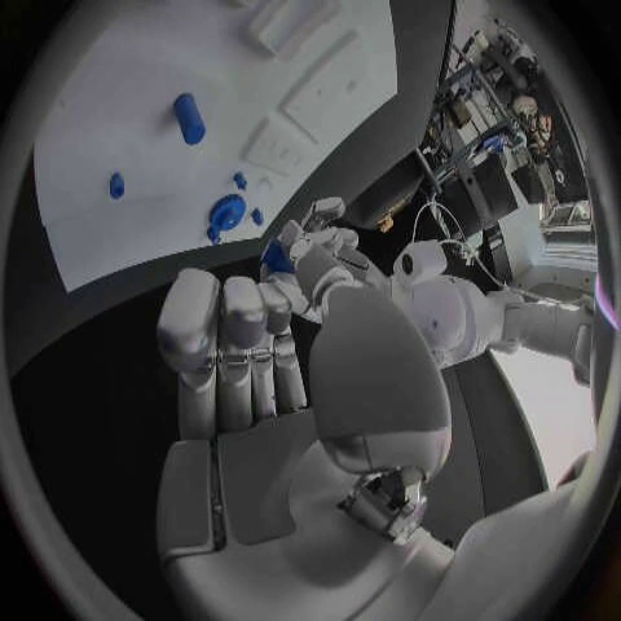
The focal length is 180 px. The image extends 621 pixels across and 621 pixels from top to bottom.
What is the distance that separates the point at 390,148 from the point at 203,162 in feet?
1.478

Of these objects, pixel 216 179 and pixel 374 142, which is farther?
pixel 374 142

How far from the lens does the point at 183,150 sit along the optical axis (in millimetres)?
111

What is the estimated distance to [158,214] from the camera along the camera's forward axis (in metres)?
0.147

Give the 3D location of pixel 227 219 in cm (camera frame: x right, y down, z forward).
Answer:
(-11.7, -10.8, 22.9)

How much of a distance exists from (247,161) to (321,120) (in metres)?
0.109

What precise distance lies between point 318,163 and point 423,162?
3.098 ft

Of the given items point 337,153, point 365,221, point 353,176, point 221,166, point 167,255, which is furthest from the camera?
point 365,221

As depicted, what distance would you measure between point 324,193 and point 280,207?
0.145 meters

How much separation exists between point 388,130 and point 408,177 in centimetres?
87.7

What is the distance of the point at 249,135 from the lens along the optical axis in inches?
5.84

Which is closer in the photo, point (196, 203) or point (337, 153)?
point (196, 203)

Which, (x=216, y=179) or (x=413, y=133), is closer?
(x=216, y=179)

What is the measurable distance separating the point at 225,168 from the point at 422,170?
122.9 centimetres

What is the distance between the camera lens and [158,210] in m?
0.143

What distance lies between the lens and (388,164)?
17.70 inches

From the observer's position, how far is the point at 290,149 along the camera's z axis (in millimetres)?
201

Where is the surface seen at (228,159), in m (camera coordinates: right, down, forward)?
(-0.090, -0.140, 0.161)

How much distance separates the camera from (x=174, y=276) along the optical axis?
0.911 feet

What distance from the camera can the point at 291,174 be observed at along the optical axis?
256 millimetres

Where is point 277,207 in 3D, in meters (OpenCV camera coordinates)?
(-0.058, -0.169, 0.330)

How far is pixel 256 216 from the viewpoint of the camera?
28.7 centimetres

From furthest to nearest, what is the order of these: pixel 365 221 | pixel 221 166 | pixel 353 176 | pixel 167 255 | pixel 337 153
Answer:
pixel 365 221, pixel 353 176, pixel 337 153, pixel 167 255, pixel 221 166
